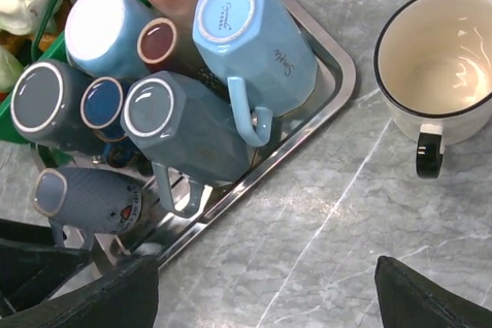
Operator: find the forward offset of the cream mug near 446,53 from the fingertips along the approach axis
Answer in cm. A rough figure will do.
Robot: 24
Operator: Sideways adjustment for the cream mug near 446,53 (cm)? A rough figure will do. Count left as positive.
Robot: -14
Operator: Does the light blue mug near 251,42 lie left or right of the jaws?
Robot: left
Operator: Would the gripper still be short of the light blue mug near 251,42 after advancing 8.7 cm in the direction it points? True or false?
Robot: true
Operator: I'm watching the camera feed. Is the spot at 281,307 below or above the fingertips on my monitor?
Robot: below
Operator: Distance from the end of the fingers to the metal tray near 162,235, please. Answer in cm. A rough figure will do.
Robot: 30
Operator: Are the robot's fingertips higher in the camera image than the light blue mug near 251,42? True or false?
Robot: false
